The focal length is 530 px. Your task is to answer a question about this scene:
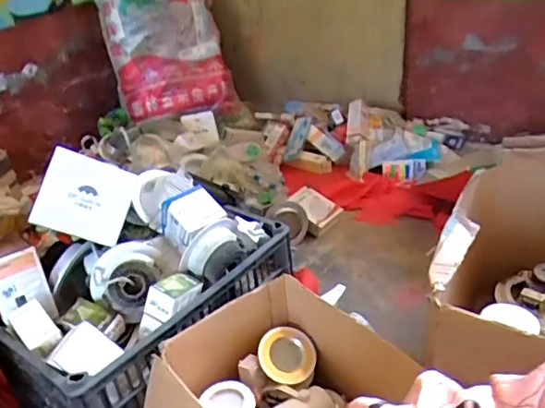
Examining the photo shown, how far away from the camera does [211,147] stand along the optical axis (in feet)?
6.241

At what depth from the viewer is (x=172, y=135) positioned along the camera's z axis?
5.911ft

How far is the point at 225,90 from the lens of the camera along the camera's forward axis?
2.419 m

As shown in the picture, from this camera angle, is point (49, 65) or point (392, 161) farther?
point (49, 65)

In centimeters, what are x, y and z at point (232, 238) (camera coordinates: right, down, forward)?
(-7.4, 6.4, 98.3)

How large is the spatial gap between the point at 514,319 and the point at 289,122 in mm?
1448

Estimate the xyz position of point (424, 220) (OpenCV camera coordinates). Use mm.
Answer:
(437, 46, 1528)

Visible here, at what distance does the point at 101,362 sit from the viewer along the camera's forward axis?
81.1 centimetres

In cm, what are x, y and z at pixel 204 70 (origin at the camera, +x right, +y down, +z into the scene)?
(-29.1, -57.3, 228.2)

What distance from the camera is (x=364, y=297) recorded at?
51.33 inches

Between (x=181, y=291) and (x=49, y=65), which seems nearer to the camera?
(x=181, y=291)

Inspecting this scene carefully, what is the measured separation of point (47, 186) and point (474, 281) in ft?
2.811

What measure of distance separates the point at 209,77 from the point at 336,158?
0.710 m

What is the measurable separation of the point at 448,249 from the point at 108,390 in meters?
0.608

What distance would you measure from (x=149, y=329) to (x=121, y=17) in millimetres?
1686

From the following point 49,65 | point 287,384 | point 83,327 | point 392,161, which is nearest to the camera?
point 83,327

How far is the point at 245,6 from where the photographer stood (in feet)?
9.055

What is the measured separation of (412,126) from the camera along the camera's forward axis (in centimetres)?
196.9

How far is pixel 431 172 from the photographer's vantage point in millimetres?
1860

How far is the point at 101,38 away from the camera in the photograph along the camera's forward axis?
228.0 cm

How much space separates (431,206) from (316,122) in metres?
0.811

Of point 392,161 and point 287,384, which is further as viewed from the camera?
point 392,161

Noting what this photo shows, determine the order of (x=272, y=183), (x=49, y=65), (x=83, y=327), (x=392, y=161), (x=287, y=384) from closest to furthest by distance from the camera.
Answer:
(x=83, y=327), (x=287, y=384), (x=272, y=183), (x=392, y=161), (x=49, y=65)
